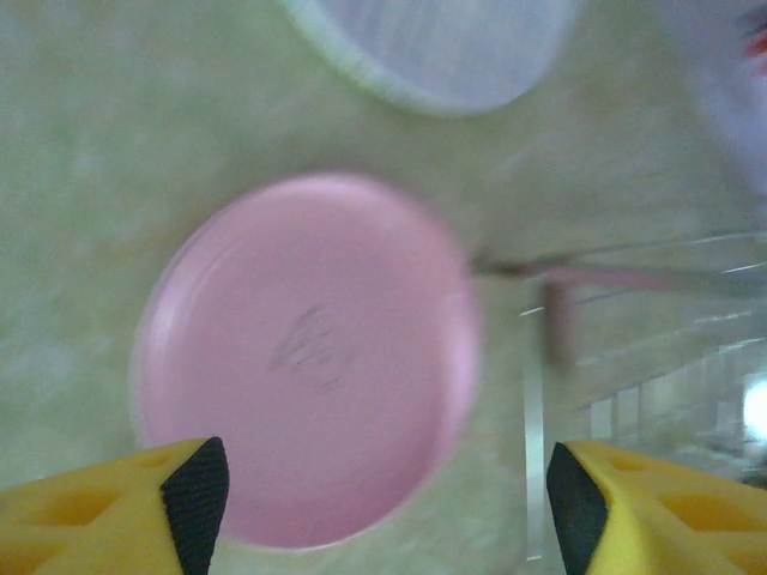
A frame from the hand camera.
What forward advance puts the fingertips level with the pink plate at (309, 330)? 15.5 centimetres
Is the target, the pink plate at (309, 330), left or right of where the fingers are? Left
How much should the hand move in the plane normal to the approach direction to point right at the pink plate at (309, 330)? Left 4.6 centimetres; down 8.1 centimetres
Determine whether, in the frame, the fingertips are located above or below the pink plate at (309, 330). Below
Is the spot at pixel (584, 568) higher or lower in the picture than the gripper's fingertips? Lower
